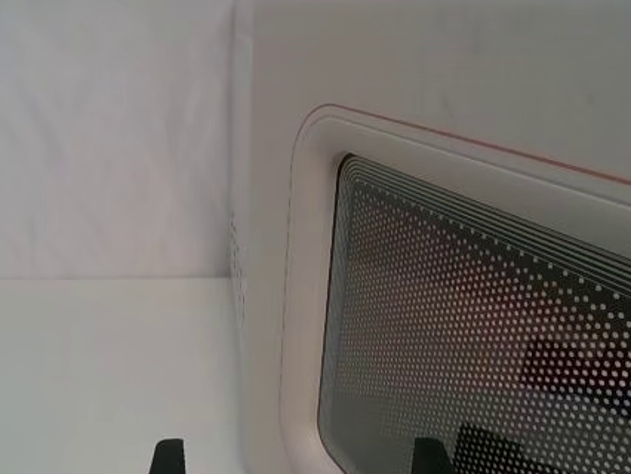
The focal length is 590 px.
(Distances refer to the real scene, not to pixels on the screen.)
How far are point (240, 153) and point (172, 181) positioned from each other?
0.074 metres

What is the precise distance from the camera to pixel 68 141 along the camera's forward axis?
0.499 meters

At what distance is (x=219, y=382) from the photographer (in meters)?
0.403

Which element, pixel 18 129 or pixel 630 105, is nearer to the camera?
pixel 630 105

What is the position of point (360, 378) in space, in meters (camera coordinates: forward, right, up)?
(0.218, 0.016, -0.052)

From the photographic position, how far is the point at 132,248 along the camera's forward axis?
0.547 m

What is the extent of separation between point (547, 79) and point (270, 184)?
13.2cm

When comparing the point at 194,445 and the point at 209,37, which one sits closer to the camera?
the point at 194,445

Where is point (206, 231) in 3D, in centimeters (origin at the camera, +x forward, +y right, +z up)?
(55.6, -10.4, 0.5)

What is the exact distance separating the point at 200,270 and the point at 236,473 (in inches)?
10.79

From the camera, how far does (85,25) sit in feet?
1.535

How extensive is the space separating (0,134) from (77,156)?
6.6 centimetres

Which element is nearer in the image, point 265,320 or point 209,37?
point 265,320

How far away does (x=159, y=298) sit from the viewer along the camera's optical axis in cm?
51.7

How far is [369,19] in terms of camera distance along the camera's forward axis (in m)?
0.171

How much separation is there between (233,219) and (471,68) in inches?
16.22

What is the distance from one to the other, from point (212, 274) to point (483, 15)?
0.465m

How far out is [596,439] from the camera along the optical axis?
0.459 feet

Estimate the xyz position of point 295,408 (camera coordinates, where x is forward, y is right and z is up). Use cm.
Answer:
(25.4, -0.9, -7.5)

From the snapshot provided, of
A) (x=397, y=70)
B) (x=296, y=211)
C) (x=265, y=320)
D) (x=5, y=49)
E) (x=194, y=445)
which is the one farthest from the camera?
(x=5, y=49)

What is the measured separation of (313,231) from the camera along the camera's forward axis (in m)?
0.224

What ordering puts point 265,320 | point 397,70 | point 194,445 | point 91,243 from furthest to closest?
point 91,243
point 194,445
point 265,320
point 397,70

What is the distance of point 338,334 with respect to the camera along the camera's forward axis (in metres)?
0.228
